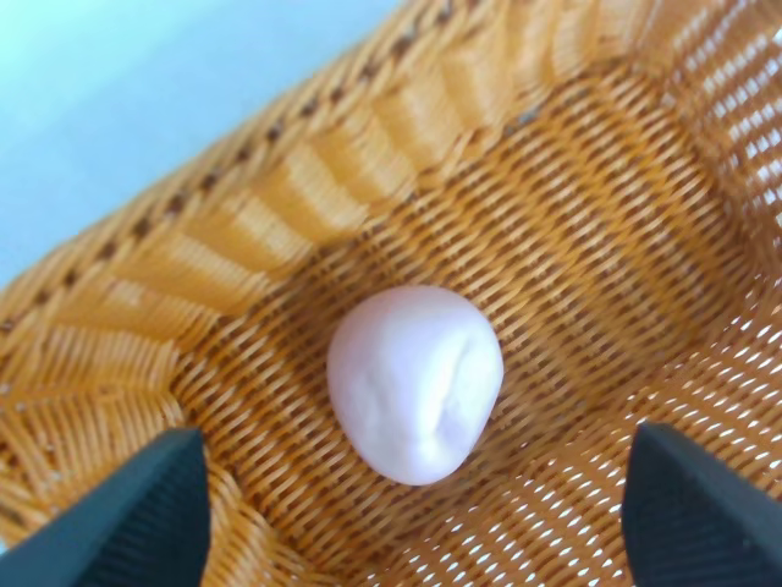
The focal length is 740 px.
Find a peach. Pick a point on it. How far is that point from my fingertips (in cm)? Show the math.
Where the fingertips would meet: at (418, 479), depth ~ 12.4 cm
Peach: at (416, 383), depth ~ 23.8 cm
Forward = object depth - fingertip depth = 23.8 - 12.4 = 11.4 cm
Right of the fingertips ~ 0.2 cm
Down from the fingertips ~ -0.3 cm
Total distance = sqrt(forward**2 + right**2 + down**2) = sqrt(11.4**2 + 0.2**2 + (-0.3)**2) = 11.4 cm
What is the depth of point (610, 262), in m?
0.282
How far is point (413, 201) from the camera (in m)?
0.271
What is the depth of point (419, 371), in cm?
23.8
